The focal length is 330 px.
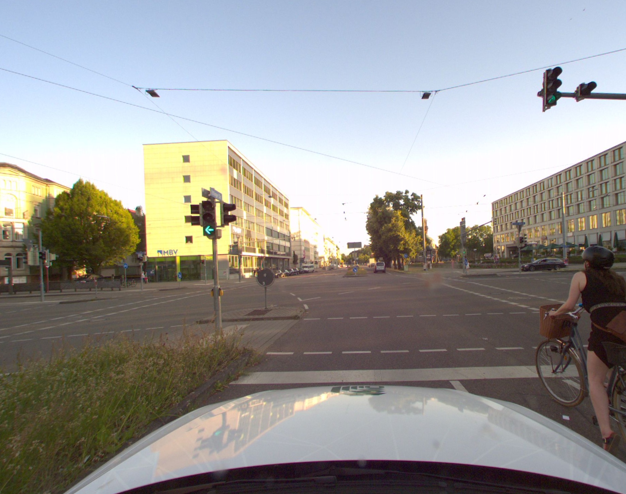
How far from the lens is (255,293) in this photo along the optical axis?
20.9 metres

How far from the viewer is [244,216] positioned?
6367cm

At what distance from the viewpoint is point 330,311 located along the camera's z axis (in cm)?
1100

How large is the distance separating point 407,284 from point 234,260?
42852 millimetres

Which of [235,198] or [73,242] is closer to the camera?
[73,242]

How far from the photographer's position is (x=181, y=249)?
56753 mm

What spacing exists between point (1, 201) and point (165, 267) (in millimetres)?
21425

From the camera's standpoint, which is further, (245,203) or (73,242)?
(245,203)

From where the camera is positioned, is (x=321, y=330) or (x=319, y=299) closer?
(x=321, y=330)

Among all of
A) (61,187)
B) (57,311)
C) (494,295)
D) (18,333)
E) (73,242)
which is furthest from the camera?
(61,187)

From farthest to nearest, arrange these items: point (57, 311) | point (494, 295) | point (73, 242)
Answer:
point (73, 242), point (57, 311), point (494, 295)

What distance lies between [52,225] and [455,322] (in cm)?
5612

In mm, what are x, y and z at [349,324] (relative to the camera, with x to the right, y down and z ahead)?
(1007, 2035, 8471)

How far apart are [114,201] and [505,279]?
56.1 meters

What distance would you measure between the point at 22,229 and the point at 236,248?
29.6 metres

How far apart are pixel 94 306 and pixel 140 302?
6.96 ft

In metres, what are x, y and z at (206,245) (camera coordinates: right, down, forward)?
(-16.94, -0.02, 56.13)

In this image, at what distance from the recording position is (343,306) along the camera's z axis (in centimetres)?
1214

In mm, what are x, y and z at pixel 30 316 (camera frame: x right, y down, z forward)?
(-12644, 3166, 16482)

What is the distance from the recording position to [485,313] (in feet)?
29.9

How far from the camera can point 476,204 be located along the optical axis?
21.9 metres

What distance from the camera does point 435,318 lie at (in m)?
8.82

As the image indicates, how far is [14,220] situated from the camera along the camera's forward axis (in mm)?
50379
